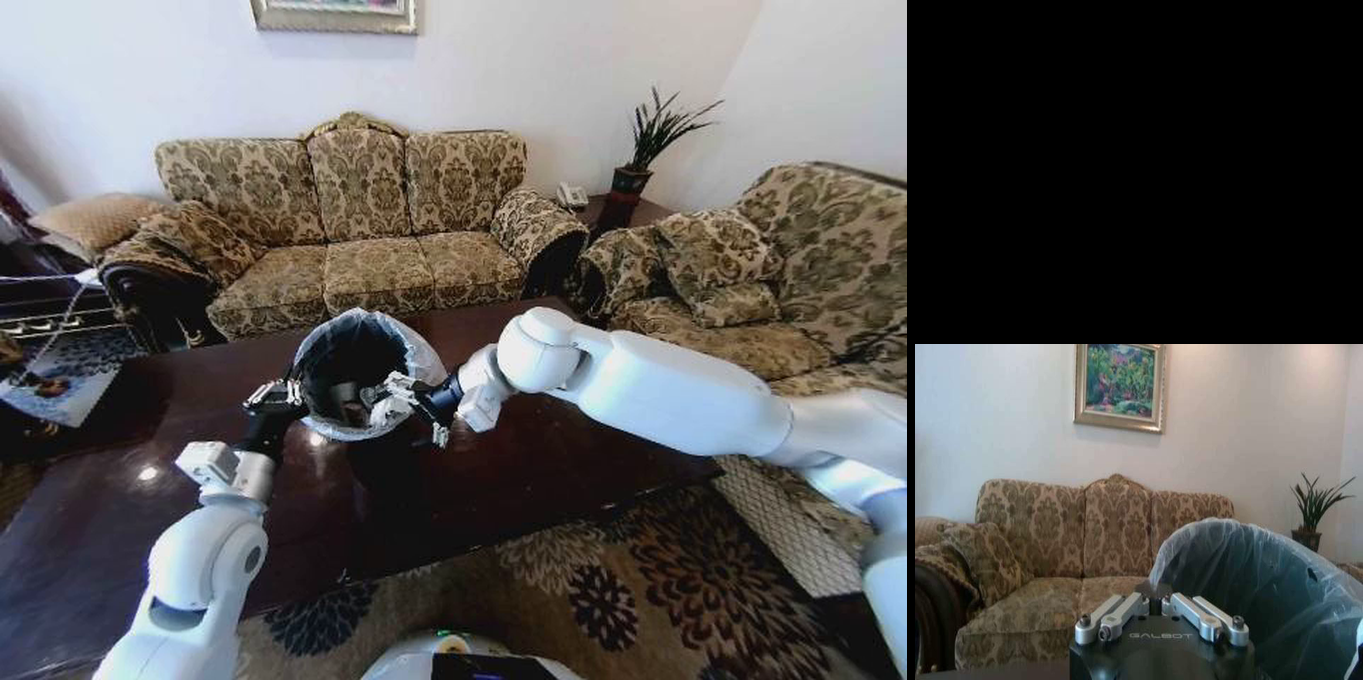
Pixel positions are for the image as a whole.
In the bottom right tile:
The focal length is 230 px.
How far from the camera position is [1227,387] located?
230.9 cm

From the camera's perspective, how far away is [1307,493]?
101.49 inches

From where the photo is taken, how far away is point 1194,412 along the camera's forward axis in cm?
225.2

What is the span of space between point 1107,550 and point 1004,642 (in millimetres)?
839

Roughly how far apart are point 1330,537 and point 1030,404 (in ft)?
11.073

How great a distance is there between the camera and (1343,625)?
24.1 cm

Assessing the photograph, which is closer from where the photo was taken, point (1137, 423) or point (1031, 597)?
point (1031, 597)

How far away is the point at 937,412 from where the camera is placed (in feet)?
5.870

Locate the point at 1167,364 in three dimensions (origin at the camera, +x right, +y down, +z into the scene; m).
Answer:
(0.240, -1.056, 2.162)

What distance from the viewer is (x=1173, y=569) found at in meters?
0.286

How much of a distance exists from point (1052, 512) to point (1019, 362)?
102.8 centimetres

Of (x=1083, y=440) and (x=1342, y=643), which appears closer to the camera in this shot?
(x=1342, y=643)

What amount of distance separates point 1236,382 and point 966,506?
264.3 cm

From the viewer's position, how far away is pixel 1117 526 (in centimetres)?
180.7

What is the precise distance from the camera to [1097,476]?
2080mm

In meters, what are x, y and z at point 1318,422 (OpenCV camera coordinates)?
(1.995, -0.766, 2.571)

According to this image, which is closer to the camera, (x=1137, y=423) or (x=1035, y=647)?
(x=1035, y=647)
